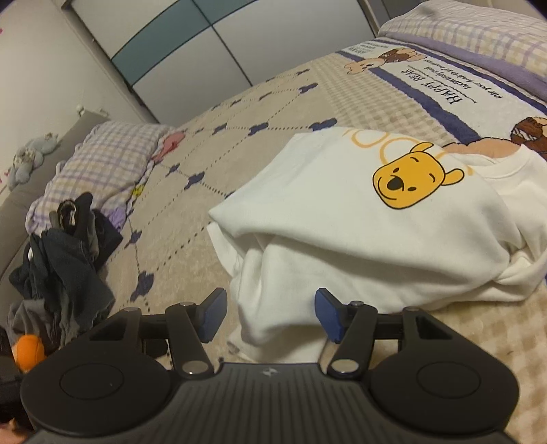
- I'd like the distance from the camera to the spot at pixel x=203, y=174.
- about 56.9 cm
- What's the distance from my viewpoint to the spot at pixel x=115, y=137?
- about 86.8 cm
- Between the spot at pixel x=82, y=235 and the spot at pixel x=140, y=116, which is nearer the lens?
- the spot at pixel x=82, y=235
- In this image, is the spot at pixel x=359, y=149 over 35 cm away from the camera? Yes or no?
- no
